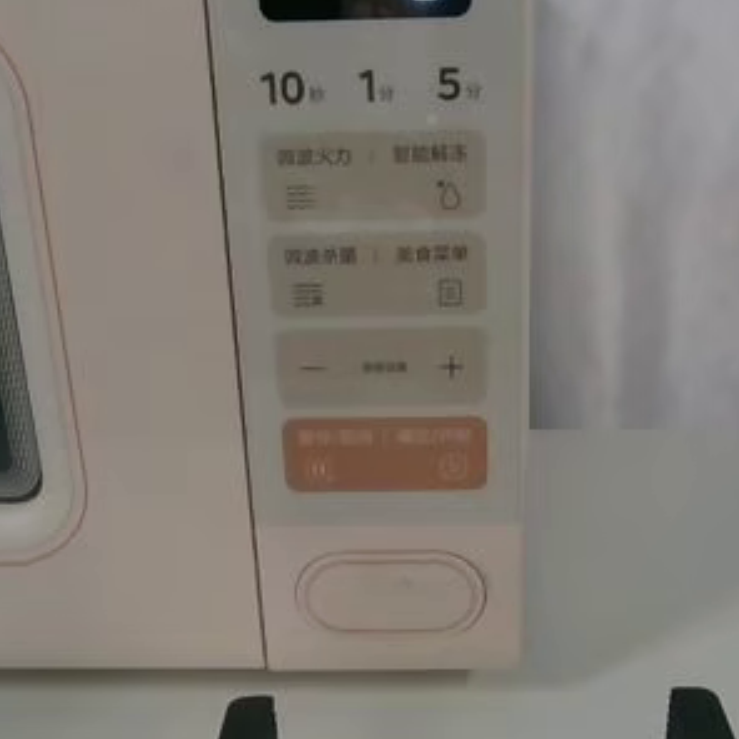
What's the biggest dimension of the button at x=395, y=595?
Based on the photo, the length of the button at x=395, y=595 is estimated at 2.2in.
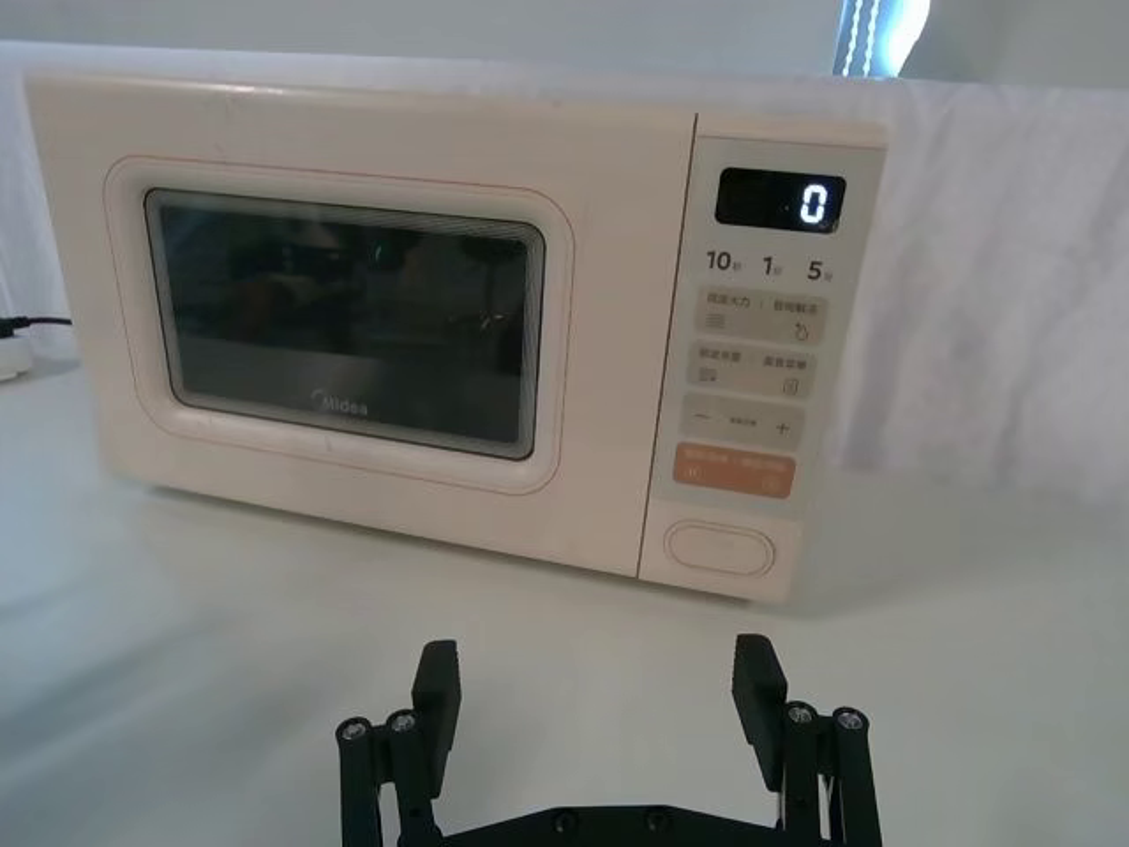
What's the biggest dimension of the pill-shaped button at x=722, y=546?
Based on the photo, the length of the pill-shaped button at x=722, y=546 is estimated at 2.2in.
